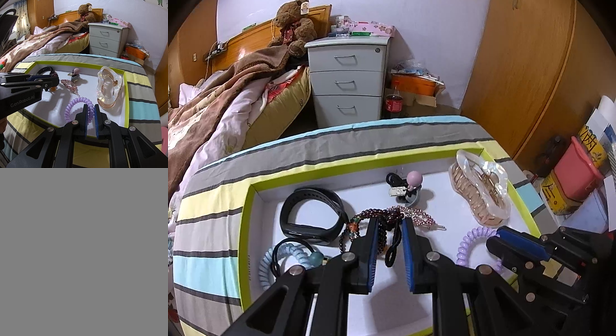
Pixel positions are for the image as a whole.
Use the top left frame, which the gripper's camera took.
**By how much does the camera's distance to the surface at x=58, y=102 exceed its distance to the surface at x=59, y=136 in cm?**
9.5 cm

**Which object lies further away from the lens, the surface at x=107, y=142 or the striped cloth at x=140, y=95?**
the striped cloth at x=140, y=95

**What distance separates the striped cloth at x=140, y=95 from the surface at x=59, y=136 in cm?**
18.4 cm

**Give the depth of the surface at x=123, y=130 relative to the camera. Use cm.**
6.3 cm

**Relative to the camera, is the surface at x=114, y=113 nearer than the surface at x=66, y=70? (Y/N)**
Y

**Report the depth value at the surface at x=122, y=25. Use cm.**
71.9 cm

